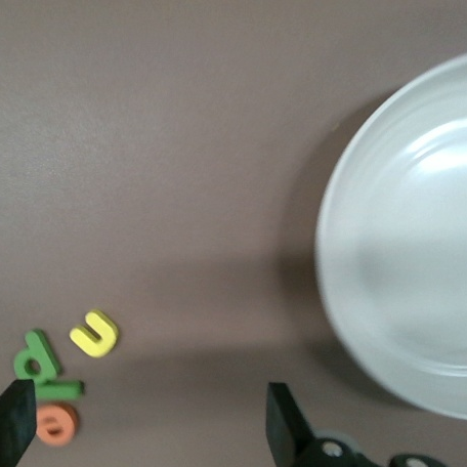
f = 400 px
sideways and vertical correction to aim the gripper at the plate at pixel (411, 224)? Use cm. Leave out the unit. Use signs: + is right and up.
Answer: [+14.5, +6.5]
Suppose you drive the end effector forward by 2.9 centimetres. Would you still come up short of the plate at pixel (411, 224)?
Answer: Yes
